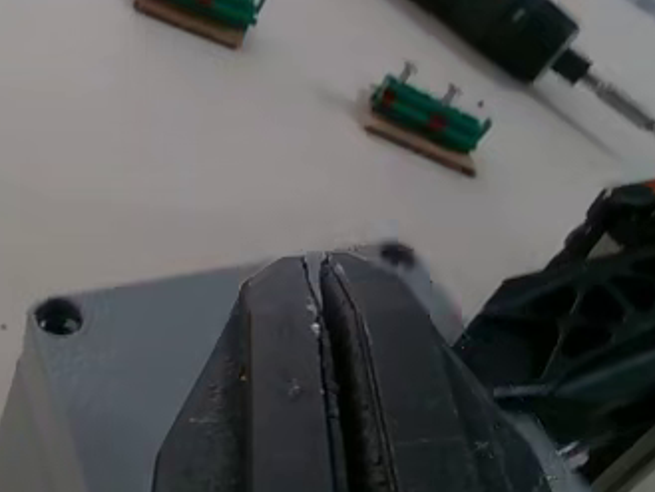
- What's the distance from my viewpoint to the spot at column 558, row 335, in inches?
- ~5.6in
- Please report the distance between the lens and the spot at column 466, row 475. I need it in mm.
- ~63mm
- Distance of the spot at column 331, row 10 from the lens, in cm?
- ~35.8cm
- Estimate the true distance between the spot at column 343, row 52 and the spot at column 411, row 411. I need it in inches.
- ~11.2in
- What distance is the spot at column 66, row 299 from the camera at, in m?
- ~0.127m
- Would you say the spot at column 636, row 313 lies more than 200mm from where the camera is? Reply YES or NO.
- NO
